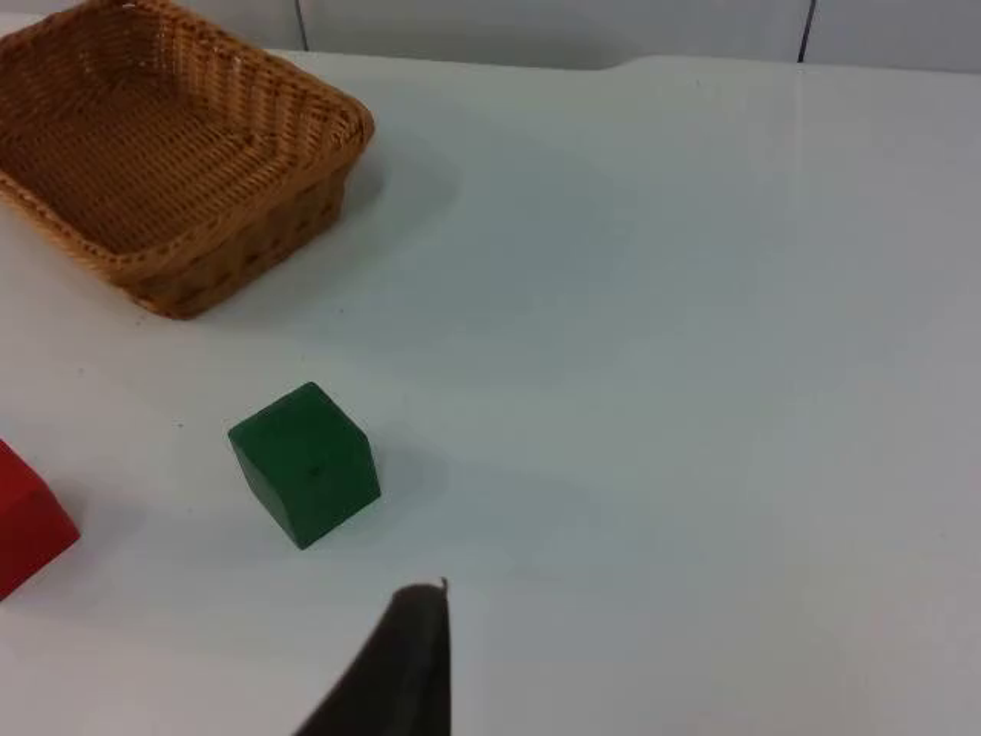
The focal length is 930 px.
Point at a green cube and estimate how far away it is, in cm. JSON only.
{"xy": [305, 465], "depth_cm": 42.4}
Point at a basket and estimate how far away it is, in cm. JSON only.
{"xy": [230, 246], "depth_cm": 53.5}
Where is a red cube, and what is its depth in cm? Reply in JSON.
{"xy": [23, 522], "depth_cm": 43.0}
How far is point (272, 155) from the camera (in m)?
0.644
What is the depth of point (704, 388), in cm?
50.8
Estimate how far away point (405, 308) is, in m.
0.559
